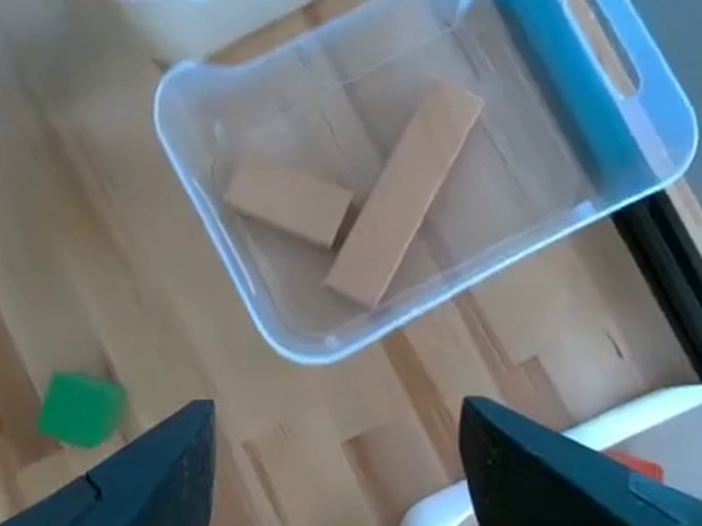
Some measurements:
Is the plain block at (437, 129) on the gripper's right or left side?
right

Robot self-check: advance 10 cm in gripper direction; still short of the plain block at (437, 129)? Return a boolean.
true

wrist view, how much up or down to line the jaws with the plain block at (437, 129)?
up by 4.0 cm

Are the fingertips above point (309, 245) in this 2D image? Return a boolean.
false

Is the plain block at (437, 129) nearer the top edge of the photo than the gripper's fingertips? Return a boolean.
true

